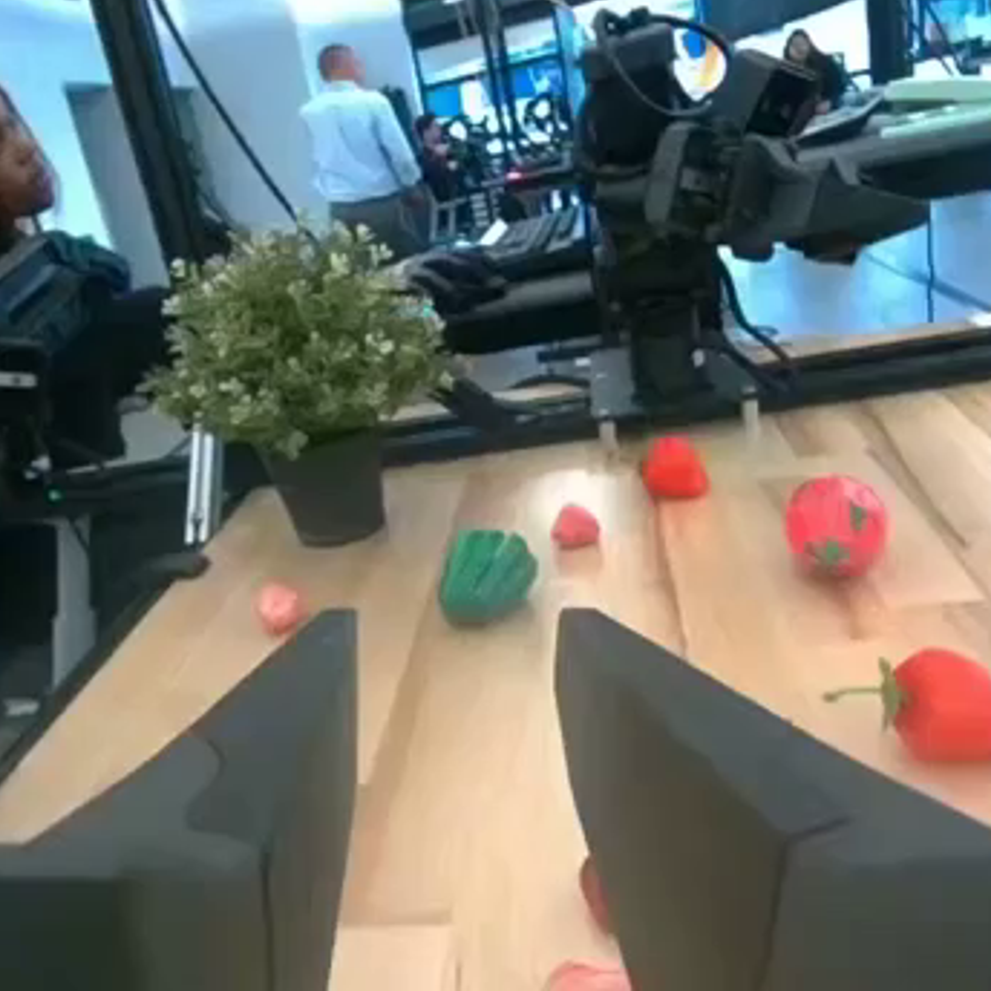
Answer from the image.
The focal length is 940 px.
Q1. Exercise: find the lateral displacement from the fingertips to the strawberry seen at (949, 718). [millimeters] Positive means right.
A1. 190

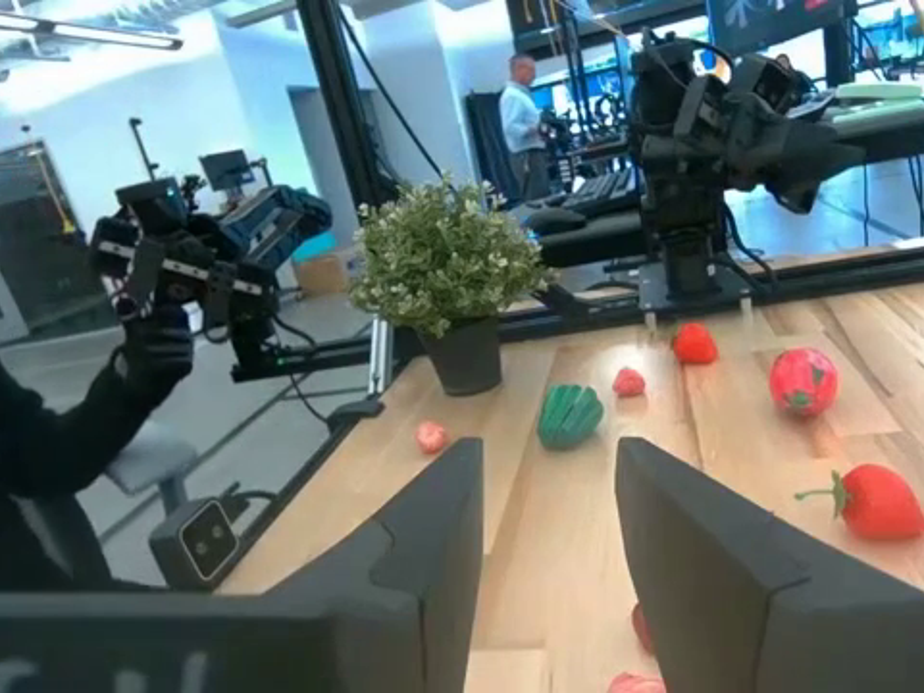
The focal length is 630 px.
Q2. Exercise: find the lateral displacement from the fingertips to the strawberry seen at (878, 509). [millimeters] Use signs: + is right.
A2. 190

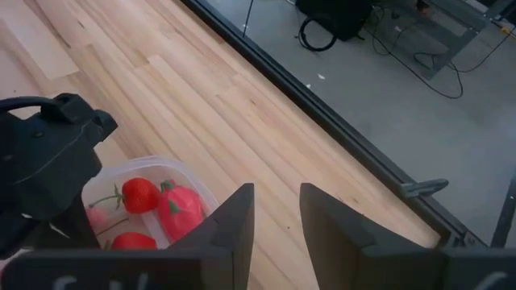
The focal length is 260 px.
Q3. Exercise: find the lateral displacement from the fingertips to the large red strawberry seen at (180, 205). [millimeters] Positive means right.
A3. -89

